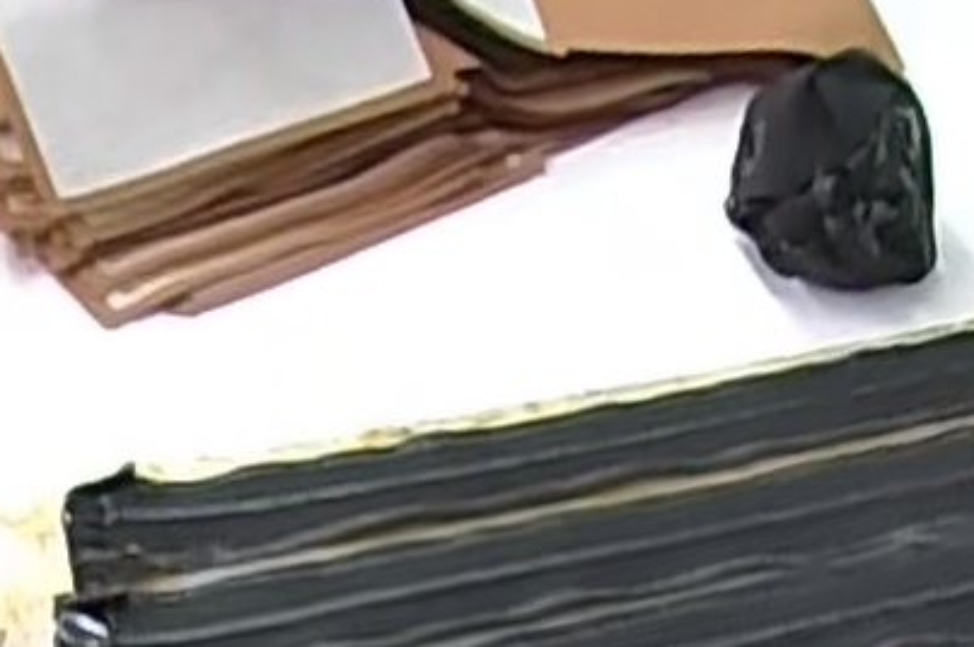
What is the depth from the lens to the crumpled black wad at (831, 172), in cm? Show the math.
Edges: (841, 51), (841, 292)
Real span across the line of sight ≈ 6.2 cm
Span in the image = 292 - 51 = 241 px
Focal length ≈ 1850 px
Distance from the camera = focal length × real span / span in the image = 1850 × 6.2 / 241 = 47.6 cm
